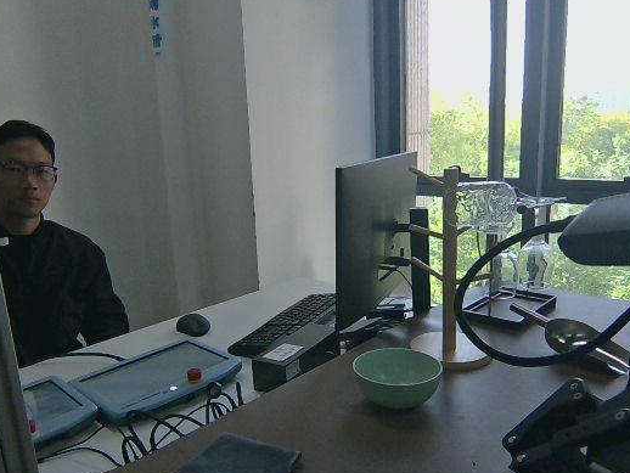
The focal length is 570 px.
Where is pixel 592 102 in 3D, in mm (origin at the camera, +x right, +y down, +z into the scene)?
(1250, -601, 2567)

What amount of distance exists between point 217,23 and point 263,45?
0.209 m

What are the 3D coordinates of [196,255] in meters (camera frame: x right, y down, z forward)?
(-0.576, 0.095, 2.747)

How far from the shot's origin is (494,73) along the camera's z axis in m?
1.345

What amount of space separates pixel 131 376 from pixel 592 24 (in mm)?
2411

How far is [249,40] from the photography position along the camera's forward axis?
94.10 inches

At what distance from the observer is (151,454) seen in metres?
0.742

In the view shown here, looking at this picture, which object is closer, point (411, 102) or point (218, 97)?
point (218, 97)

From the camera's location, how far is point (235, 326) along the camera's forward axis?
1516mm

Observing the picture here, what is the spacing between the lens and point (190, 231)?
2714 millimetres

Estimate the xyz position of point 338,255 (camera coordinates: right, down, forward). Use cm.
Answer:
(4.4, 3.6, 105.1)

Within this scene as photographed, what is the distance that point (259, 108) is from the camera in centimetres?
248.2

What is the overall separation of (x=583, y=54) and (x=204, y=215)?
1863mm

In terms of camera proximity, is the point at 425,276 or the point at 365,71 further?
the point at 365,71

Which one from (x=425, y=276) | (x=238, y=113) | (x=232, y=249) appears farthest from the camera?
(x=232, y=249)

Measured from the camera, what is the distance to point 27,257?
1.607 m

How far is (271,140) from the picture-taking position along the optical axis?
8.432 feet

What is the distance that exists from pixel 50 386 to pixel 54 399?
73 mm

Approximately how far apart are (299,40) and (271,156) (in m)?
0.553

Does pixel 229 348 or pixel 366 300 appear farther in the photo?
pixel 229 348

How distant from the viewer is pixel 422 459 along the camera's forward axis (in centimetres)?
70.6

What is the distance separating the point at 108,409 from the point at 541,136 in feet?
7.635

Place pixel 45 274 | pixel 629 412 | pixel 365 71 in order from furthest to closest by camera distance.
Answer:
pixel 365 71, pixel 45 274, pixel 629 412
